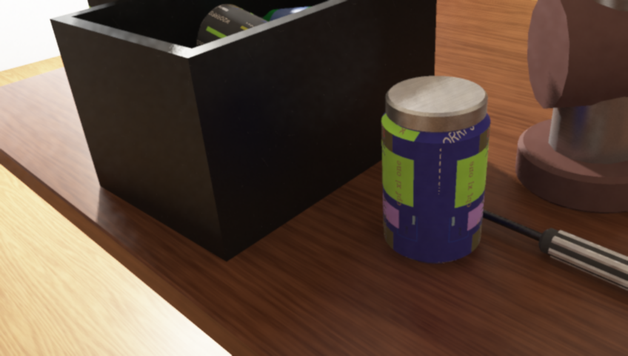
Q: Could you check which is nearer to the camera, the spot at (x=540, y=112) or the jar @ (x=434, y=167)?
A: jar @ (x=434, y=167)
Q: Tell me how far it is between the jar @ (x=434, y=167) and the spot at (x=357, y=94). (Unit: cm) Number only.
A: 15.5
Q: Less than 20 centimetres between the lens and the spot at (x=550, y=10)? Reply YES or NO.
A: NO
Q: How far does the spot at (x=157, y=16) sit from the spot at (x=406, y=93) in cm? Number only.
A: 28.3
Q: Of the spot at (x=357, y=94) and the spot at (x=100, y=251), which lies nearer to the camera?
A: spot at (x=357, y=94)
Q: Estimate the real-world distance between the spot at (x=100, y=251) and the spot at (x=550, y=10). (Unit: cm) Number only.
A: 170.2
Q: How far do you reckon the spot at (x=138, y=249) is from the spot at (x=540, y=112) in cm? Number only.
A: 45.9
